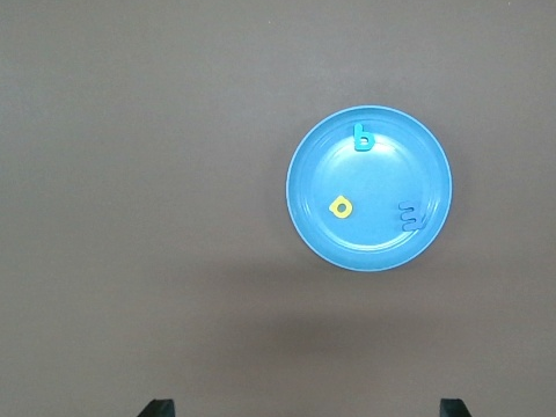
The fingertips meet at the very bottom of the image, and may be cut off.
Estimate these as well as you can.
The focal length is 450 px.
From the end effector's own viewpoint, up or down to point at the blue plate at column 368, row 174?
up

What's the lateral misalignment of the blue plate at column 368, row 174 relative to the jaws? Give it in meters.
right by 0.048

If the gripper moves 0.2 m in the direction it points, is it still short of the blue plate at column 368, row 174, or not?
Yes

